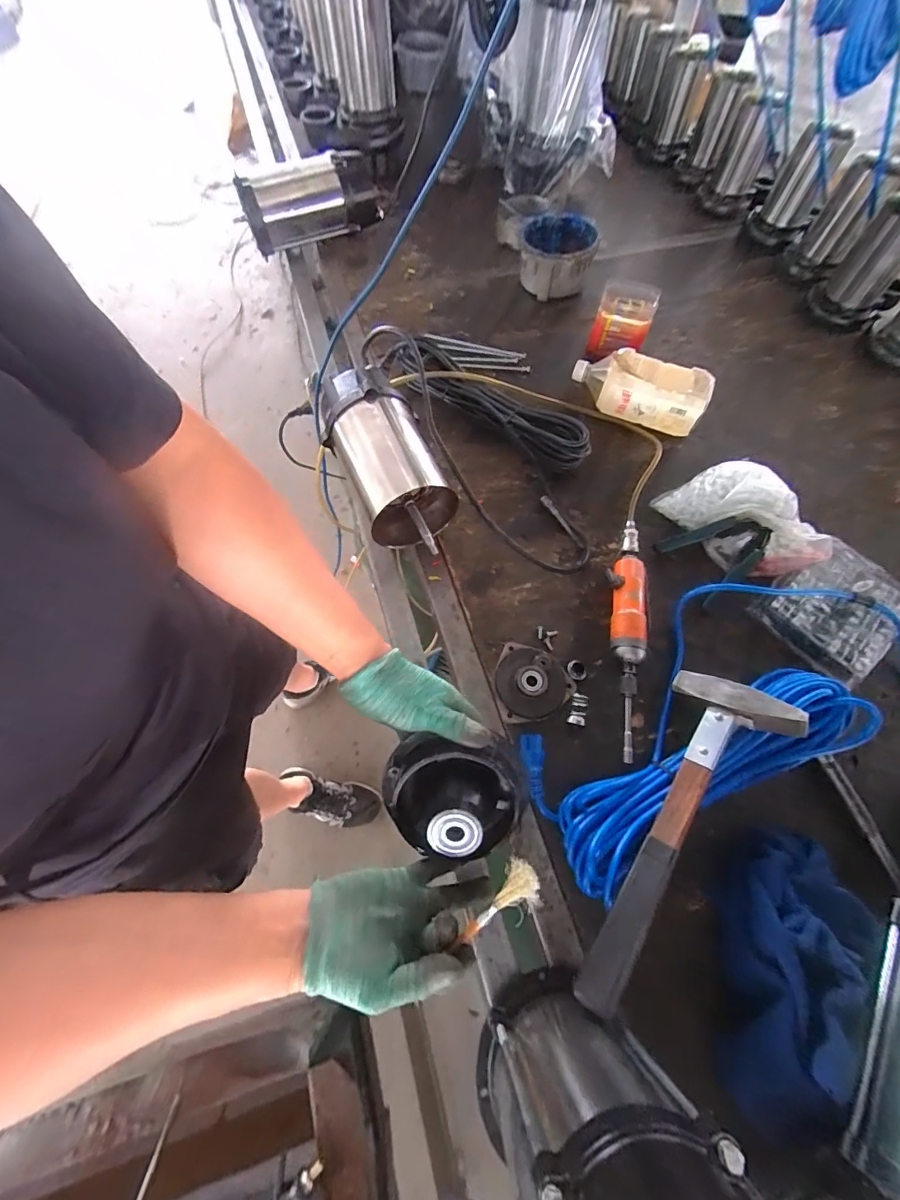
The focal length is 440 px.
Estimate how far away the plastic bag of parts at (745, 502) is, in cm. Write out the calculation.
Edge pixels: (651, 502), (831, 554)
Actual span: about 26.2 cm
Span in pixels = sqrt((831 - 651)^2 + (554 - 502)^2) = 187 px
Depth = focal length * actual span / span in pixels = 440 * 26.2 / 187 = 61.6 cm
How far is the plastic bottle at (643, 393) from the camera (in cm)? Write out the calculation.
Edge pixels: (573, 368), (708, 405)
Actual span: about 23.0 cm
Span in pixels = sqrt((708 - 573)^2 + (405 - 368)^2) = 140 px
Depth = focal length * actual span / span in pixels = 440 * 23.0 / 140 = 72.3 cm
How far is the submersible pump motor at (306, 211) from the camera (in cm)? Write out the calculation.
Edge pixels: (244, 215), (372, 179)
Actual span: about 27.3 cm
Span in pixels = sqrt((372 - 244)^2 + (215 - 179)^2) = 133 px
Depth = focal length * actual span / span in pixels = 440 * 27.3 / 133 = 90.3 cm
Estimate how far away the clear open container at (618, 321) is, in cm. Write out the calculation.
Edge pixels: (619, 281), (592, 362)
Actual span: about 15.0 cm
Span in pixels = sqrt((619 - 592)^2 + (362 - 281)^2) = 85 px
Depth = focal length * actual span / span in pixels = 440 * 15.0 / 85 = 77.6 cm
